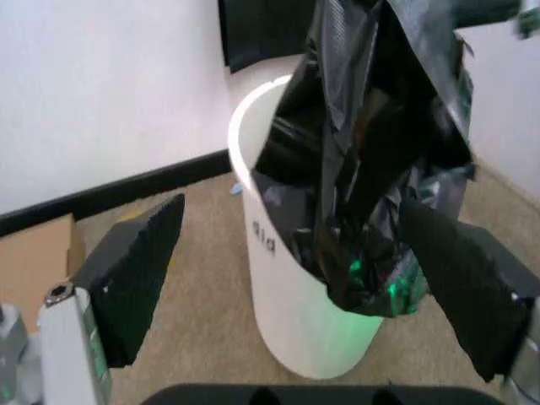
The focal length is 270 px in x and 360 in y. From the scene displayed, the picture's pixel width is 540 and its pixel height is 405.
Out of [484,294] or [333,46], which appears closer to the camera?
[484,294]

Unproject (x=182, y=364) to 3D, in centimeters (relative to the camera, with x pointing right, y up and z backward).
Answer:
(-13.3, -18.3, -41.7)

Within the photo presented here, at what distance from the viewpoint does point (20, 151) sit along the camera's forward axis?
465mm

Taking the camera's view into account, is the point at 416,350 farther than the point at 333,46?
Yes

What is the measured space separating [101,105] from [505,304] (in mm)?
571

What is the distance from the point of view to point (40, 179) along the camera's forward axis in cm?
49.6

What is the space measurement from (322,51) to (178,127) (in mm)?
462

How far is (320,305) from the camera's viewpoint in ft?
0.935

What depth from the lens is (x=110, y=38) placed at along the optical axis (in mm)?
450

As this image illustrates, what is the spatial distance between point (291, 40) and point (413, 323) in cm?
46.3

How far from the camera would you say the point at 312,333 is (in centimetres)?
32.4

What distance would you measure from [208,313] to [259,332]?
3.48 inches

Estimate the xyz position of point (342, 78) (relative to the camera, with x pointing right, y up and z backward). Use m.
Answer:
(0.041, 0.054, -0.155)

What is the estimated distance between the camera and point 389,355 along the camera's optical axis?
17.53 inches

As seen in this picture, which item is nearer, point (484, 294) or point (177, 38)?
point (484, 294)

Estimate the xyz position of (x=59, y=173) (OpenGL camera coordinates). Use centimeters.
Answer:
(-39.1, 4.4, -50.3)

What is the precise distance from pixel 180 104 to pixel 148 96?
58 mm

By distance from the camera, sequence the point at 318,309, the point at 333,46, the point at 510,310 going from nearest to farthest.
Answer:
the point at 510,310 → the point at 333,46 → the point at 318,309

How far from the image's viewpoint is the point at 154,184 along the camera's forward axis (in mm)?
561

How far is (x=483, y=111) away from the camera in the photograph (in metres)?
0.723

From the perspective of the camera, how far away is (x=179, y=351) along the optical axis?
1.399 feet

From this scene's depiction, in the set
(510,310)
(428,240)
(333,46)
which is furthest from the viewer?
(333,46)

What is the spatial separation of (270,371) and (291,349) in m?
0.071
